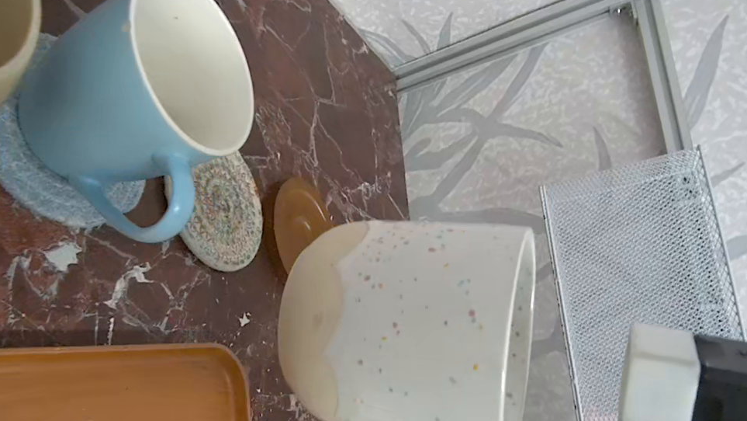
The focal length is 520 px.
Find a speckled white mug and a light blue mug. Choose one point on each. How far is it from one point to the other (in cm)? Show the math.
Speckled white mug: at (407, 301), depth ~ 18.9 cm
Light blue mug: at (138, 94), depth ~ 22.6 cm
Offset in the image plane ~ 13.8 cm
Depth offset = 22.6 - 18.9 = 3.7 cm
Straight-line distance = sqrt(offset in the image plane**2 + depth offset**2) = sqrt(13.8**2 + 3.7**2) = 14.3 cm
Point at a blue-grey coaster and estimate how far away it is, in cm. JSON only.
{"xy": [14, 165], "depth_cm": 27.5}
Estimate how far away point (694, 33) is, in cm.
70.9
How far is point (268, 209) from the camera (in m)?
0.48
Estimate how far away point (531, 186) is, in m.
0.80
